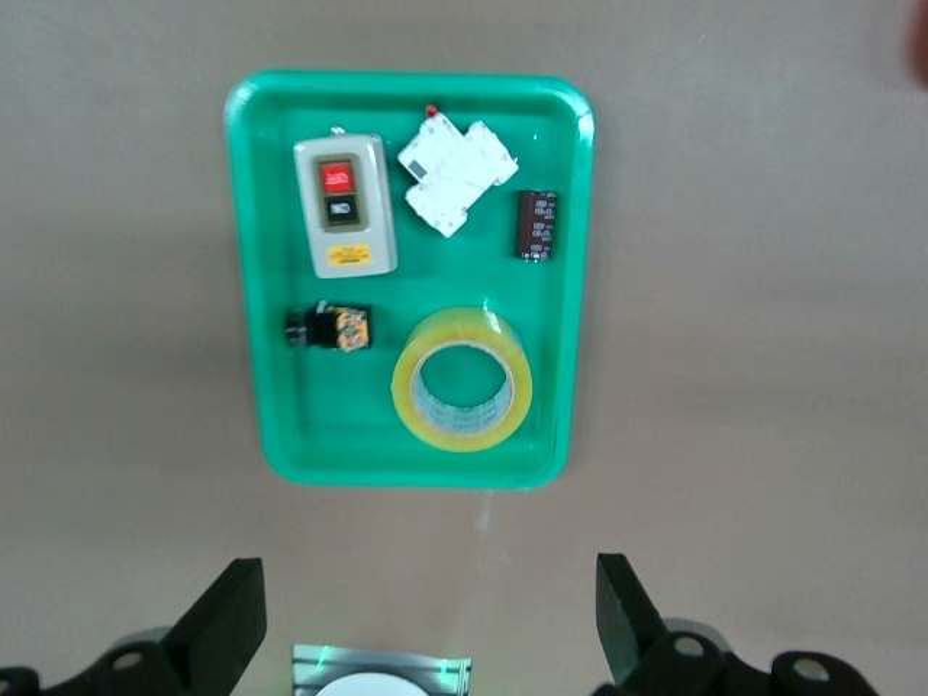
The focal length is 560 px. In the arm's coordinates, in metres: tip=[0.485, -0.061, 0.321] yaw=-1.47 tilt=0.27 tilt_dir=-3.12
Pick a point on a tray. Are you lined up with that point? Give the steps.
Tray: at (329, 427)
Going straight down, the gripper lands at: (462, 294)
Offset right in the picture ≈ -0.124 m
Offset up in the picture ≈ -0.120 m
Picture right, in the arm's axes = (cos(yaw), sin(yaw)) = (cos(-1.47), sin(-1.47)) = (0.101, -0.995)
Picture up, in the arm's axes = (-sin(yaw), cos(yaw)) = (0.995, 0.101)
Move = offset right * picture right + offset up * picture up = -0.124 * (0.101, -0.995) + (-0.120) * (0.995, 0.101) = (-0.132, 0.111) m
New position = tip + move = (0.485, -0.061) + (-0.132, 0.111) = (0.353, 0.050) m
Length of the move = sqrt((-0.132)^2 + 0.111^2) = 0.172 m
Lined up (within 0.02 m)? 0.172 >= 0.02, so no
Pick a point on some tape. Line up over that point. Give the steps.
Tape: at (456, 428)
Going straight down, the gripper lands at: (462, 294)
Offset right in the picture ≈ -0.007 m
Offset up in the picture ≈ -0.104 m
Picture right, in the arm's axes = (cos(yaw), sin(yaw)) = (cos(-1.47), sin(-1.47)) = (0.101, -0.995)
Picture up, in the arm's axes = (-sin(yaw), cos(yaw)) = (0.995, 0.101)
Move = offset right * picture right + offset up * picture up = -0.007 * (0.101, -0.995) + (-0.104) * (0.995, 0.101) = (-0.104, -0.004) m
New position = tip + move = (0.485, -0.061) + (-0.104, -0.004) = (0.381, -0.065) m
Length of the move = sqrt((-0.104)^2 + (-0.004)^2) = 0.104 m
Already lined up (within 0.02 m)? 0.104 >= 0.02, so no
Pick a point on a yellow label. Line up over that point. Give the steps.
Yellow label: at (353, 254)
Going straight down, the gripper lands at: (462, 294)
Offset right in the picture ≈ -0.077 m
Offset up in the picture ≈ 0.044 m
Picture right, in the arm's axes = (cos(yaw), sin(yaw)) = (cos(-1.47), sin(-1.47)) = (0.101, -0.995)
Picture up, in the arm's axes = (-sin(yaw), cos(yaw)) = (0.995, 0.101)
Move = offset right * picture right + offset up * picture up = -0.077 * (0.101, -0.995) + 0.044 * (0.995, 0.101) = (0.036, 0.081) m
New position = tip + move = (0.485, -0.061) + (0.036, 0.081) = (0.521, 0.020) m
Length of the move = sqrt(0.036^2 + 0.081^2) = 0.089 m
Already lined up (within 0.02 m)? 0.089 >= 0.02, so no
